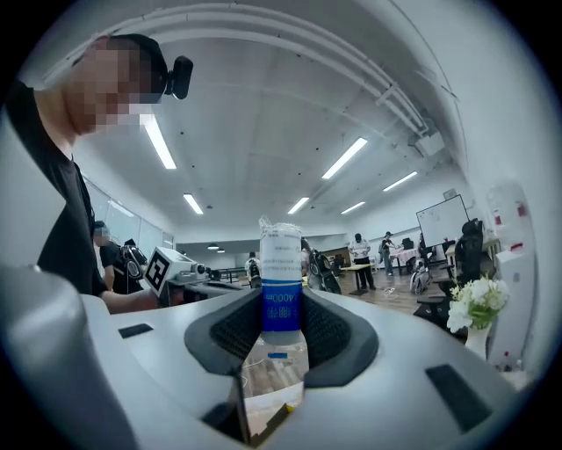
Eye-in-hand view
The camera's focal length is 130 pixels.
Prompt: Which one is deeper in the image, pixel x=270, y=199 or pixel x=369, y=118?
Response: pixel x=270, y=199

Prompt: What is the depth value of pixel x=379, y=163 in feet? Just the number.
Response: 10.9

Prompt: How far does pixel x=265, y=148 sit from pixel x=369, y=118 in feet? Just the number.
Response: 7.8

Prompt: Check whether the distance from the camera to pixel x=392, y=193 exceeds 30 ft. Yes or no?
Response: No.

